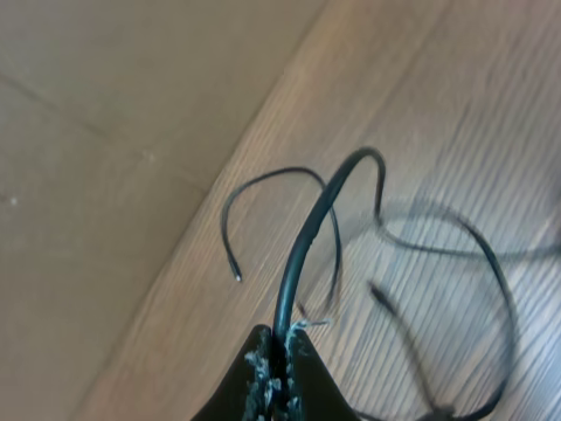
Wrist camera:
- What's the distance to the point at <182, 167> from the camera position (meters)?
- Approximately 0.489m.
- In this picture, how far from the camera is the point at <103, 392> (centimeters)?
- Approximately 51.9cm.
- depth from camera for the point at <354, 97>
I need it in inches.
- Approximately 19.0in.
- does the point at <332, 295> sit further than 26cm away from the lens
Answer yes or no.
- Yes.
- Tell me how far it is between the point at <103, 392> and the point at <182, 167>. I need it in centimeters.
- Approximately 32.8cm.
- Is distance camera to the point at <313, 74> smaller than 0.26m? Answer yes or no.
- No.
